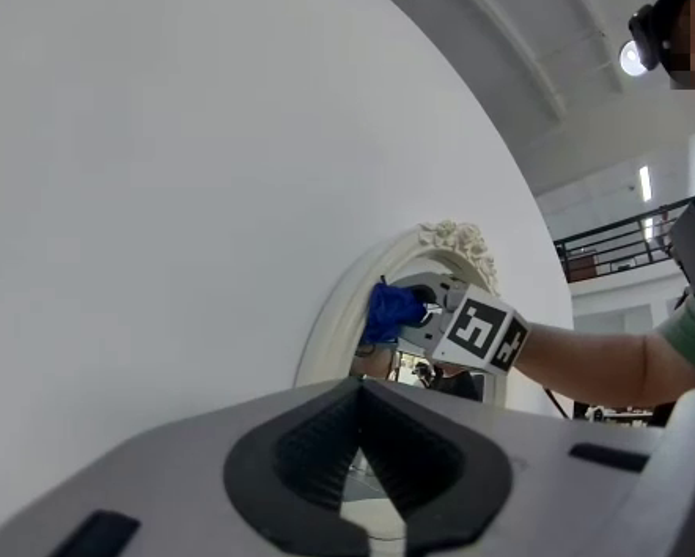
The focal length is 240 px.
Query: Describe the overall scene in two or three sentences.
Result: An arched mirror with an ornate cream frame is against a plain white wall, and a person's arm reaches in with a gripper device holding a blue cloth against it. Black-and-white square markers are attached to the device near the wrist. Another gripper with dark jaws fills the foreground, and a railing and ceiling lights are visible in the background.
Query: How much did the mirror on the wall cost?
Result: Can't tell from the photo.
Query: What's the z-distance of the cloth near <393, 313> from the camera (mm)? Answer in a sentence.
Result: The distance between the lens and the cloth near <393, 313> is 317 mm.
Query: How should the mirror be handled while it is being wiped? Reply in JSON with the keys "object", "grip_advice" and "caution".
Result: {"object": "mirror", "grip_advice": "steady it by the frame rather than the glass", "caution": "press gently and avoid knocking the raised decoration"}
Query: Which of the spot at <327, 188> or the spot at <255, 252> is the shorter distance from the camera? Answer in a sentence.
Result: Weighing the spot at <327, 188> against the spot at <255, 252> for camera distance, the nearer is the spot at <255, 252>.
